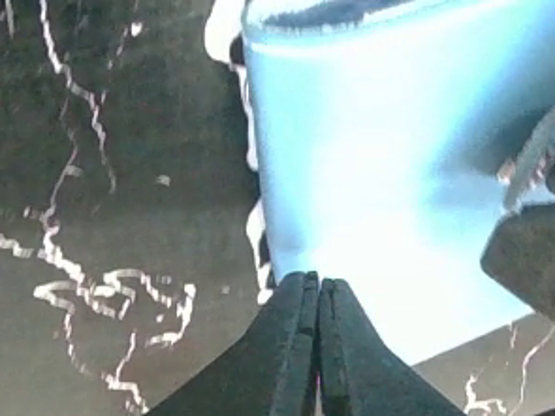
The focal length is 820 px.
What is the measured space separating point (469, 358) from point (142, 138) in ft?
0.49

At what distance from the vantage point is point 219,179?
15.4cm

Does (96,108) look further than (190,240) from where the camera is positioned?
No

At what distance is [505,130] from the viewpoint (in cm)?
15.3

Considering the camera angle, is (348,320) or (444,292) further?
(444,292)

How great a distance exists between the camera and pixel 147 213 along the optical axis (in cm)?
15.4

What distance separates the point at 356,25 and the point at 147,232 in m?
0.06

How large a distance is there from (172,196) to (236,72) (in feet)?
0.10

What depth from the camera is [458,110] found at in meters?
0.14

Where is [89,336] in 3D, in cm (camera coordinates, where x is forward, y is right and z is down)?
(17.6, -4.0, 2.7)

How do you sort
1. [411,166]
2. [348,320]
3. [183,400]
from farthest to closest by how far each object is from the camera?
[411,166] → [348,320] → [183,400]

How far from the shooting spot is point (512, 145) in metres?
0.16

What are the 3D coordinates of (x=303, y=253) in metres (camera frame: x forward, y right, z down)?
(0.163, 0.006, 0.009)

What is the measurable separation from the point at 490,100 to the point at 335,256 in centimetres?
4.4

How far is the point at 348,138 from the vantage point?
0.14 metres

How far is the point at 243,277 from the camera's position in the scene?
0.18 m

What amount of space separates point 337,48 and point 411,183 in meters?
0.04

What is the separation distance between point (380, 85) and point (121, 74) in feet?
0.14

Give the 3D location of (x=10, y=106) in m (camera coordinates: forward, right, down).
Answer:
(0.126, -0.040, -0.016)

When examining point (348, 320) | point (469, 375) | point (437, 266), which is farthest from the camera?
point (469, 375)

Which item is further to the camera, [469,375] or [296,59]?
[469,375]

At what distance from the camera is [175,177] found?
149 mm

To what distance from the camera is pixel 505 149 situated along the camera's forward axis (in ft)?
0.52
